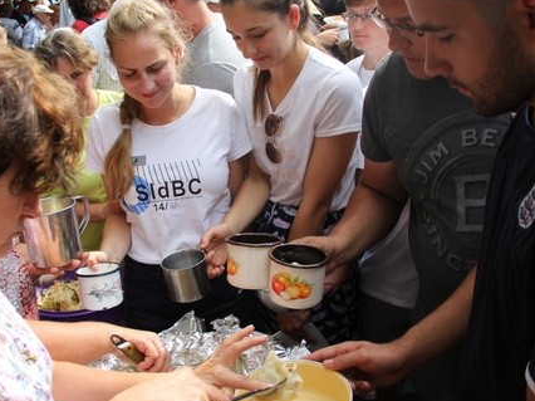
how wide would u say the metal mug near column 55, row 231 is 0.4 ft.
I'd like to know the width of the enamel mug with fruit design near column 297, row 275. 0.3 ft.
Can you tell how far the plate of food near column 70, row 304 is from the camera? 5.6 ft.
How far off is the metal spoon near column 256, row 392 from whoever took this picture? 4.0 ft.
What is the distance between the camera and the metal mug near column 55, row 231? 5.4 ft.
